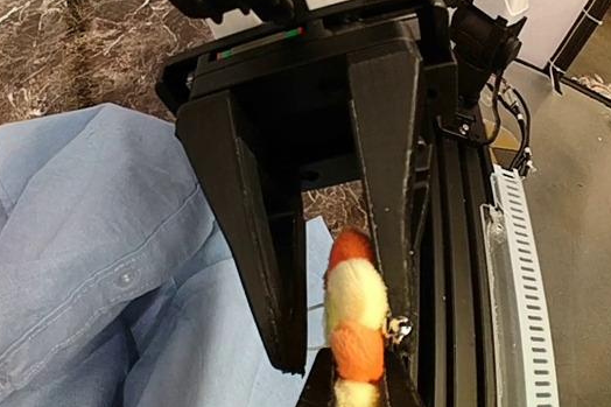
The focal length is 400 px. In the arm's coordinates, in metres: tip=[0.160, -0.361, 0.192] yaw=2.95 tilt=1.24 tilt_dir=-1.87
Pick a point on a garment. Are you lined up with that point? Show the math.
Garment: at (88, 341)
Spot straight below the gripper: (349, 367)
Error right in the picture: about -0.103 m
Error up in the picture: about 0.021 m
Picture right, in the arm's axes = (cos(yaw), sin(yaw)) = (cos(2.95), sin(2.95)) = (-0.982, 0.190)
Picture up, in the arm's axes = (-sin(yaw), cos(yaw)) = (-0.190, -0.982)
Move = error right * picture right + error up * picture up = -0.103 * (-0.982, 0.190) + 0.021 * (-0.190, -0.982) = (0.097, -0.040) m
New position = tip + move = (0.160, -0.361) + (0.097, -0.040) = (0.257, -0.401) m
Distance to move = sqrt(0.097^2 + (-0.040)^2) = 0.105 m
Lined up (within 0.02 m)? 0.105 >= 0.02, so no
